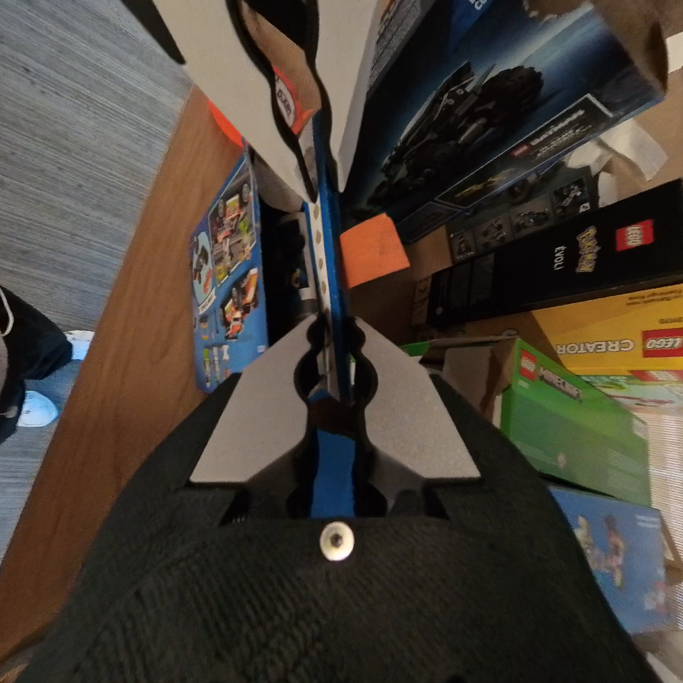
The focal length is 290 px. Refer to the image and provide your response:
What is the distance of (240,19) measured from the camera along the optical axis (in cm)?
8.7

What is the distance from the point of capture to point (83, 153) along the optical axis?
47.02 inches

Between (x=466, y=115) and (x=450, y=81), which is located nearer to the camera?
(x=450, y=81)

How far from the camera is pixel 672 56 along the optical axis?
266mm

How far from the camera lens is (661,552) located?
0.724ft

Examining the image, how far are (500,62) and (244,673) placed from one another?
0.274 metres

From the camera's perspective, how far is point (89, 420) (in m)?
0.226

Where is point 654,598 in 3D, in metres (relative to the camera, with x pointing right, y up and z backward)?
(0.220, -0.181, -0.202)

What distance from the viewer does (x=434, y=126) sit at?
0.715ft

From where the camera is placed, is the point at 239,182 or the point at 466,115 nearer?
the point at 239,182

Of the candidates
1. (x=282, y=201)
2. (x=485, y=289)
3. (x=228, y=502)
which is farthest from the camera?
(x=485, y=289)

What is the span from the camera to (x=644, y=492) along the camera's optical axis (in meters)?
0.292

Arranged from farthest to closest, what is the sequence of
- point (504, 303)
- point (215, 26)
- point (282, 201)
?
1. point (504, 303)
2. point (282, 201)
3. point (215, 26)

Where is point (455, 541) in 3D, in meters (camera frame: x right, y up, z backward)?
(0.020, -0.035, -0.050)

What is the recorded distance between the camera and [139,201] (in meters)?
1.278

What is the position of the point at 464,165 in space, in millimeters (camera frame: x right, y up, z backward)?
(112, 160, -261)

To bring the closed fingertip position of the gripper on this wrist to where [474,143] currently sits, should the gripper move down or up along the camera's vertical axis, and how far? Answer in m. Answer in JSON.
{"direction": "up", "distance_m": 0.148}

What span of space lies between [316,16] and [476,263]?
11.98 inches

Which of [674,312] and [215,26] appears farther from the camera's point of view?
[674,312]

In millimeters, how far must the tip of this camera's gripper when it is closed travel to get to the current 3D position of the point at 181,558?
119

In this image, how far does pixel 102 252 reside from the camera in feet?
3.902

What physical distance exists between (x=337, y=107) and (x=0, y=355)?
595mm

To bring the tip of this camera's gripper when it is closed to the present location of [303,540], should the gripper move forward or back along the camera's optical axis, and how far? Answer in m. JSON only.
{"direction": "back", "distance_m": 0.103}

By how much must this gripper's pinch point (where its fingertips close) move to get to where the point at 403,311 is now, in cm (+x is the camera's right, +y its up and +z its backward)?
(9.0, 3.0, -25.7)

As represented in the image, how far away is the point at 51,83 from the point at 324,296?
1863 millimetres

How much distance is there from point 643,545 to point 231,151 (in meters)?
0.493

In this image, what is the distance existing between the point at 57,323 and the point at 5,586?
49.68 inches
